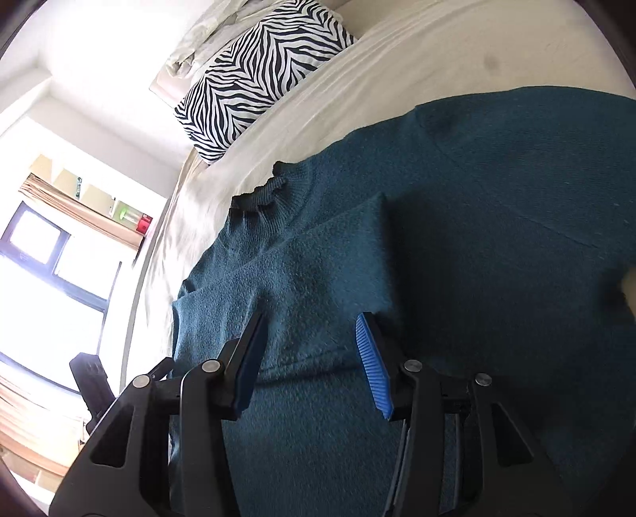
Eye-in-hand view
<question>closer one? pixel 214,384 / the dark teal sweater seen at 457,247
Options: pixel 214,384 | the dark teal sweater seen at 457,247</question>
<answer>pixel 214,384</answer>
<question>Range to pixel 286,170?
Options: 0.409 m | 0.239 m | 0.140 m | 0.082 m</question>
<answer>0.239 m</answer>
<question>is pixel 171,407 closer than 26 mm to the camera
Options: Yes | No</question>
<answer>No</answer>
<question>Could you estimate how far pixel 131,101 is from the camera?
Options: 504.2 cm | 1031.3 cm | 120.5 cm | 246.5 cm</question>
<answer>120.5 cm</answer>
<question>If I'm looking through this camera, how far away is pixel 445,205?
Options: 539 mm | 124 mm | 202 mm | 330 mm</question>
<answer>124 mm</answer>
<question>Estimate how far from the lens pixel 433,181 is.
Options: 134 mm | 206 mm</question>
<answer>134 mm</answer>
